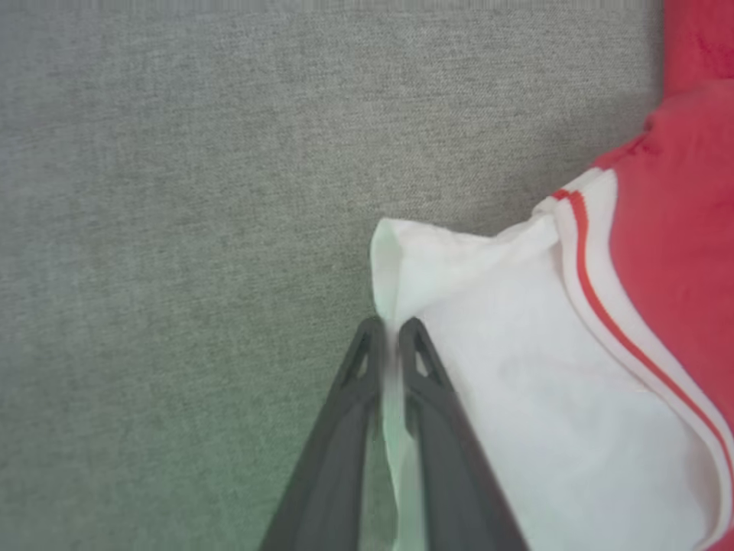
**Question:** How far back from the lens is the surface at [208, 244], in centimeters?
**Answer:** 12.4 cm

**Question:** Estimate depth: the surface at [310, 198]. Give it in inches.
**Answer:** 5.0 in

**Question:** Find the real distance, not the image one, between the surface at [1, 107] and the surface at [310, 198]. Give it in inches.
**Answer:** 4.3 in

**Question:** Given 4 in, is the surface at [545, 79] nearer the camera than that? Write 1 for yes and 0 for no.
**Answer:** 0

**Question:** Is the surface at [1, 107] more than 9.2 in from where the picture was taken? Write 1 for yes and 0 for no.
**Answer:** 0

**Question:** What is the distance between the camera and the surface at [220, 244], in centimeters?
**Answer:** 12.5 cm

